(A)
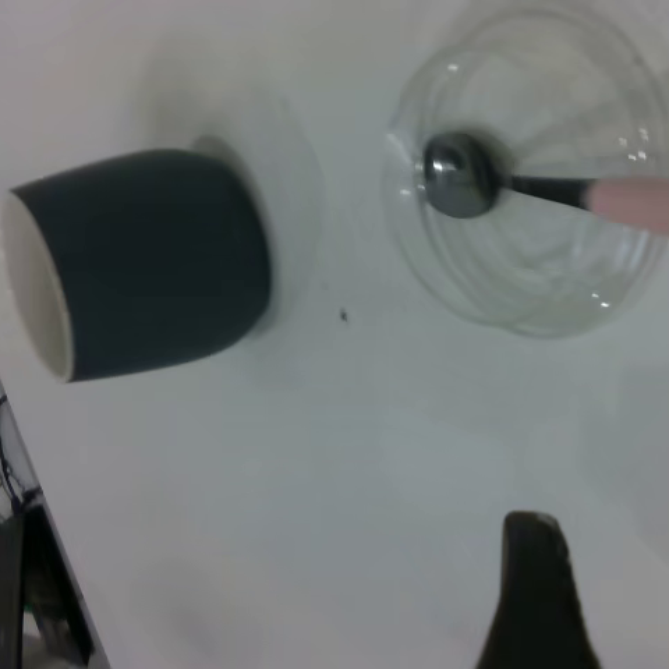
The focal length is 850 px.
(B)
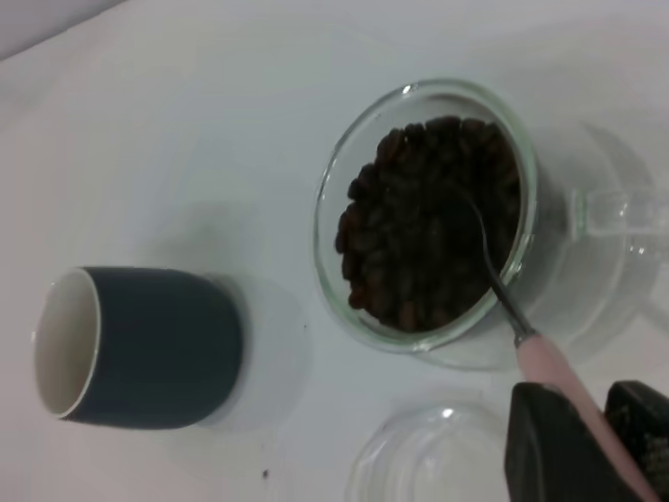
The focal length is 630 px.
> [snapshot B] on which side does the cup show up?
Left.
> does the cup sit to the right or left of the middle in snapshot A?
Left.
